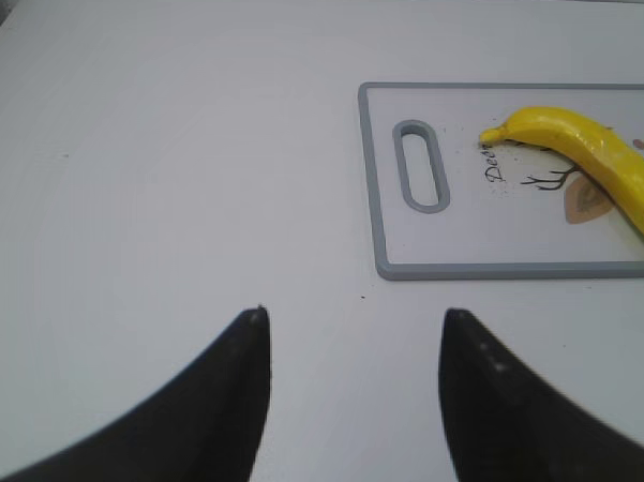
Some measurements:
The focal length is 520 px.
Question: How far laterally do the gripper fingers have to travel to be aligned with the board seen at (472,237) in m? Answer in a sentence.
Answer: The arm's lateral step to align the jaws with the board seen at (472,237) is 0.096 m to the right.

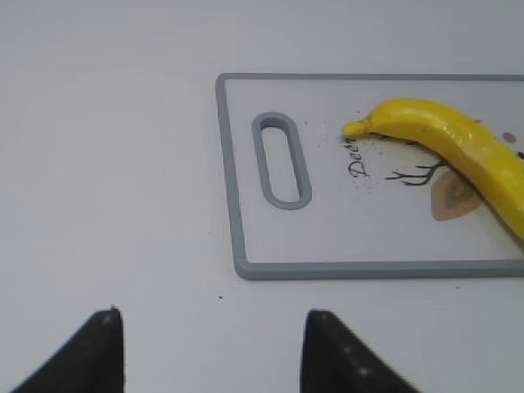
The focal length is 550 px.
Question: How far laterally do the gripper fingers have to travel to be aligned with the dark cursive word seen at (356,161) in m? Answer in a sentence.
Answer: The arm's lateral step to align the jaws with the dark cursive word seen at (356,161) is 0.126 m to the right.

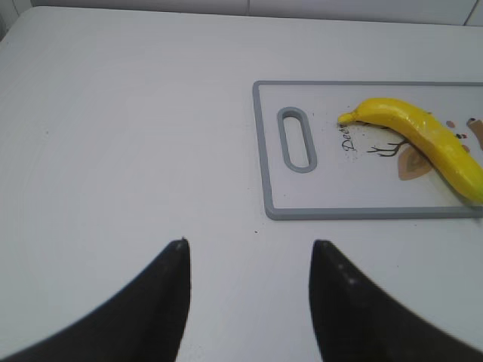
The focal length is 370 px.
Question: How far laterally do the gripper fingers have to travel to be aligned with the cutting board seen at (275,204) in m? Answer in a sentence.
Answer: The arm's lateral step to align the jaws with the cutting board seen at (275,204) is 0.031 m to the right.

